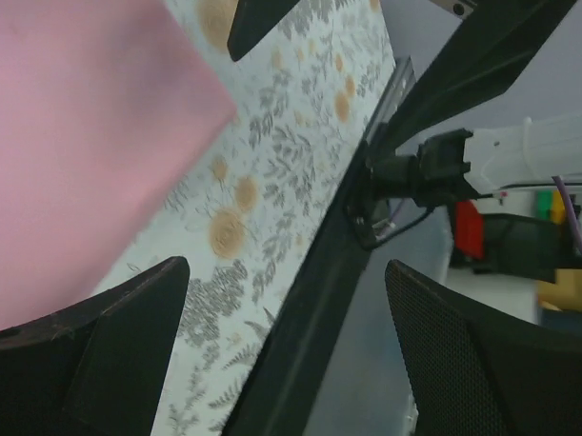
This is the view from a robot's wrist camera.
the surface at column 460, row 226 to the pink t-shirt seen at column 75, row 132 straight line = 2.391 m
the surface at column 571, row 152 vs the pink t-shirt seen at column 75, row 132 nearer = the pink t-shirt seen at column 75, row 132
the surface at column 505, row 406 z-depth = 0.067 m
